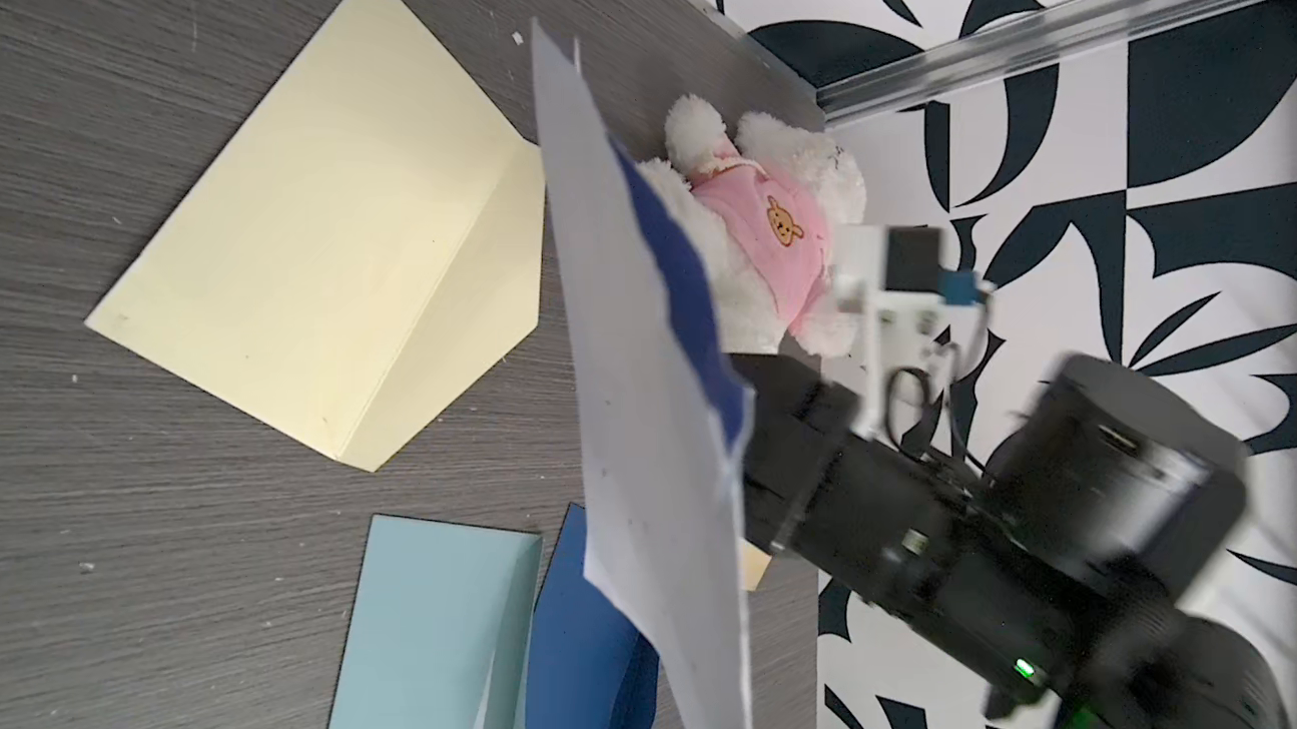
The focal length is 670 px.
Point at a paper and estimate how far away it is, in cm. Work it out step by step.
Position in the image: (331, 287)
Opposite edges: (241, 409), (489, 100)
Span in the image = √((489 − 241)² + (409 − 100)²) = 396 px
Actual span ≈ 22.2 cm
Distance = focal length × actual span / span in the image = 670 × 22.2 / 396 = 37.6 cm
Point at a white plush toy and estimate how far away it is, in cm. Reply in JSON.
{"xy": [757, 208], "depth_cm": 52.1}
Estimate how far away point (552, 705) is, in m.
0.451
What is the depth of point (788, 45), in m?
0.702
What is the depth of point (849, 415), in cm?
24.4
